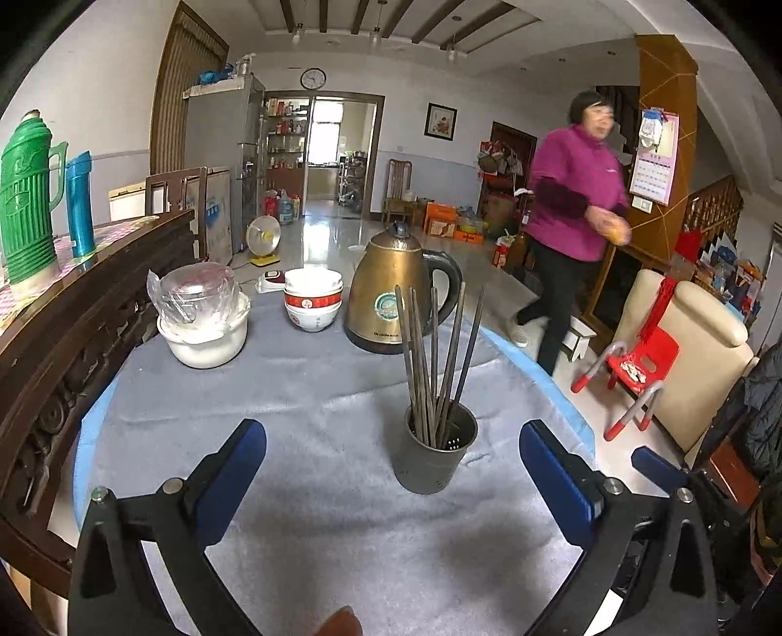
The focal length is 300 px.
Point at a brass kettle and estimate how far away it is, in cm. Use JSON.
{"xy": [395, 259], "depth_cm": 49.5}
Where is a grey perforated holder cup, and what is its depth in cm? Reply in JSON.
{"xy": [422, 469], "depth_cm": 30.1}
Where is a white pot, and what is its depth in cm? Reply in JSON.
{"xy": [207, 354], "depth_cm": 43.0}
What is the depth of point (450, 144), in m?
3.976
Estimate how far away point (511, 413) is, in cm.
46.7
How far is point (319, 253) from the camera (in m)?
2.863
